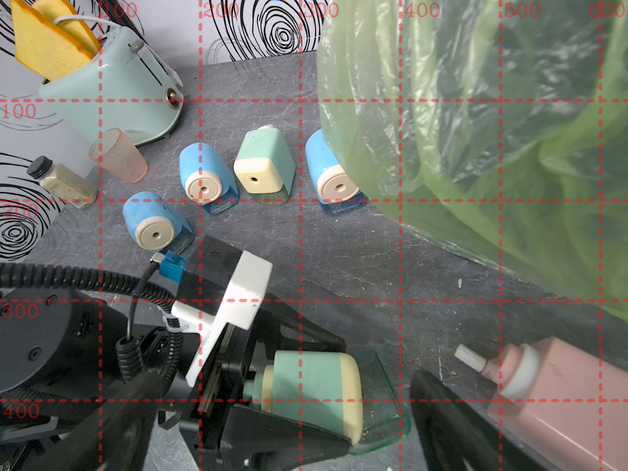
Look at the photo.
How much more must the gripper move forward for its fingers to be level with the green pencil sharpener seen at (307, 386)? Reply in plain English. It's 51 mm.
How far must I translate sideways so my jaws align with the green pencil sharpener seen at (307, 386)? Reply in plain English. For the green pencil sharpener seen at (307, 386): 14 mm right.
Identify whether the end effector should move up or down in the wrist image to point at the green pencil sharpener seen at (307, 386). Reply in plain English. Go down.
